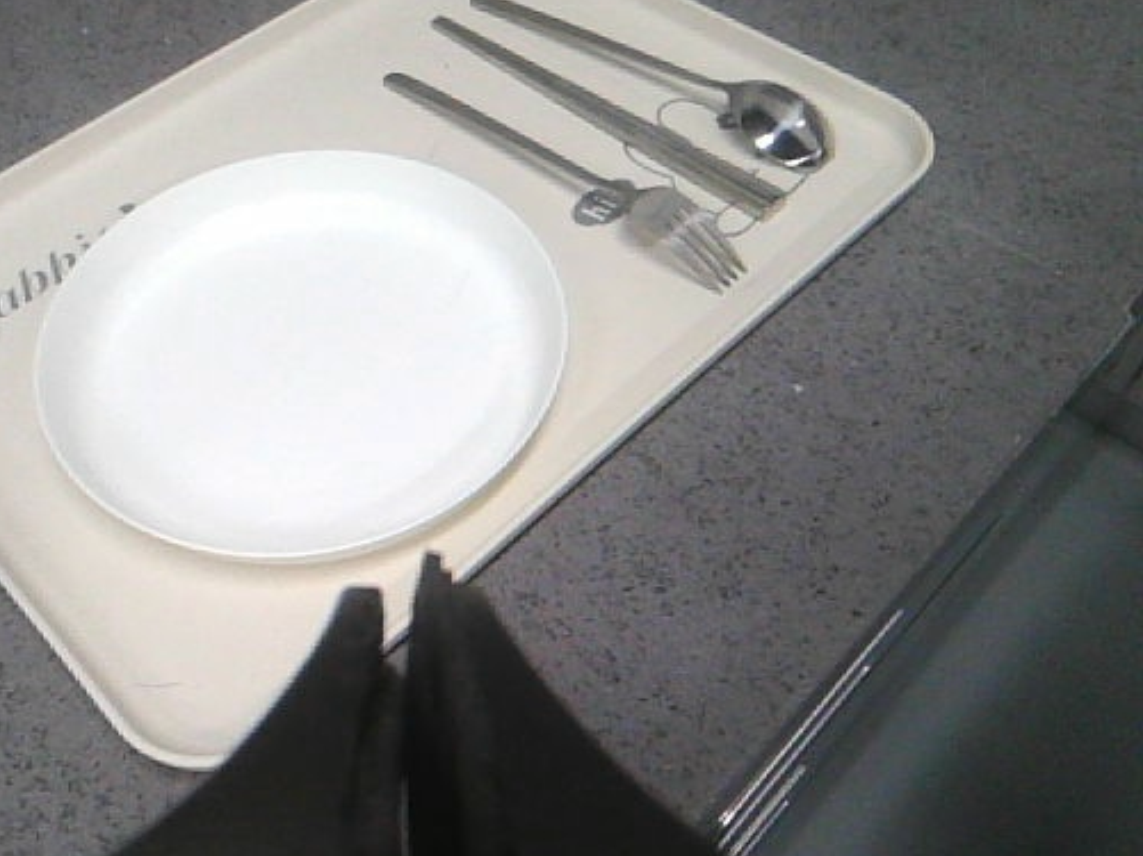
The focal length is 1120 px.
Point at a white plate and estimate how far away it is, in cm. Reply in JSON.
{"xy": [306, 352], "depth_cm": 40.2}
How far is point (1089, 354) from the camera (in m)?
0.379
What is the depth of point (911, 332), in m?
0.391
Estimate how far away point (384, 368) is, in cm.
39.5
